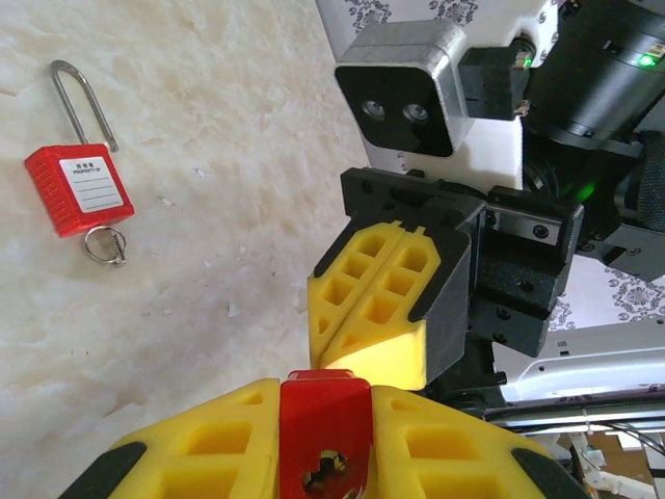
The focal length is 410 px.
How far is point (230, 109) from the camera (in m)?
0.396
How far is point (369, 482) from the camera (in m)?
0.081
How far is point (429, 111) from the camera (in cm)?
13.4
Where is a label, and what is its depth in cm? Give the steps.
Location: (94, 186)
Endpoints: (80, 158), (103, 209)
Span in the image = sqrt((103 - 80)^2 + (209 - 158)^2) = 56 px
Physical span: about 3.0 cm
Depth = focal length * physical span / span in the image = 410 * 3.0 / 56 = 22.0 cm
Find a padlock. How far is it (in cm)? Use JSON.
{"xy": [75, 176], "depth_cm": 21.8}
